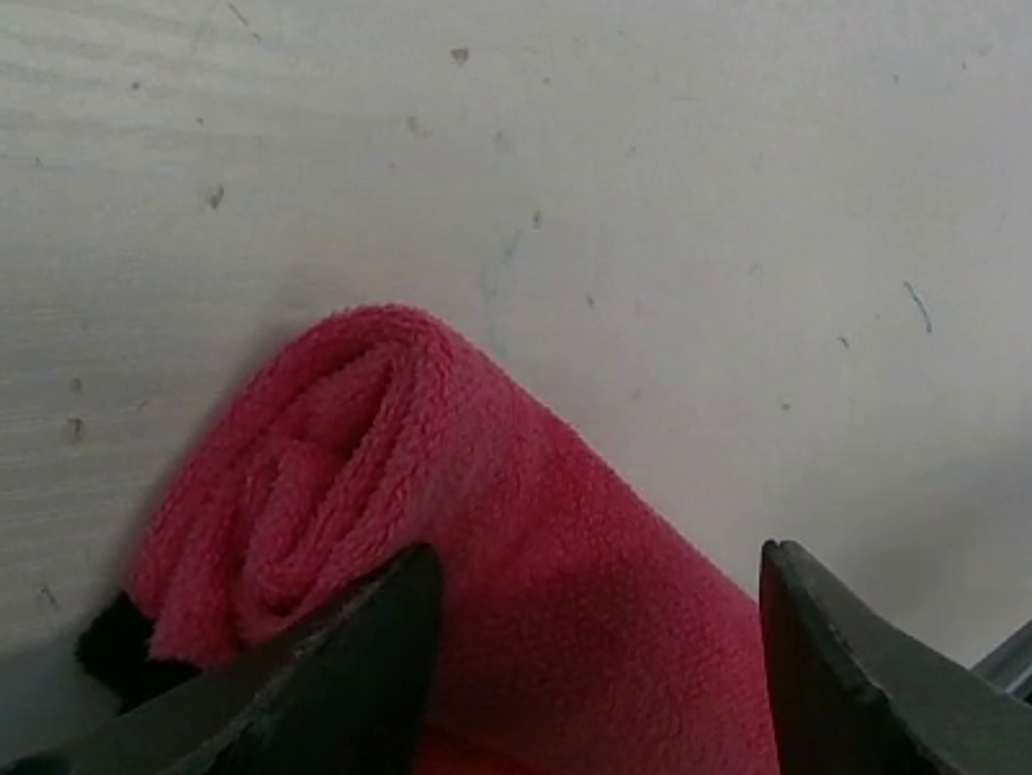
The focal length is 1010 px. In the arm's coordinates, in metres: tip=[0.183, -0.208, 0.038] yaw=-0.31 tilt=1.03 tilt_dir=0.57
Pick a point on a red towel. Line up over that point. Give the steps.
Red towel: pixel (598, 763)
Where the gripper would land: (558, 546)
Gap right in the picture ≈ 0.005 m
Gap up in the picture ≈ -0.036 m
Picture right, in the arm's axes = (cos(yaw), sin(yaw)) = (cos(-0.31), sin(-0.31)) = (0.952, -0.305)
Picture up, in the arm's axes = (-sin(yaw), cos(yaw)) = (0.305, 0.952)
Move = gap right · picture right + gap up · picture up = 0.005 · (0.952, -0.305) + (-0.036) · (0.305, 0.952) = (-0.006, -0.036) m
Goal = tip + move = (0.183, -0.208) + (-0.006, -0.036) = (0.177, -0.244) m
Distance to move = √((-0.006)² + (-0.036)²) = 0.036 m
Lined up before the move (within 0.02 m)? 0.036 ≥ 0.02, so no
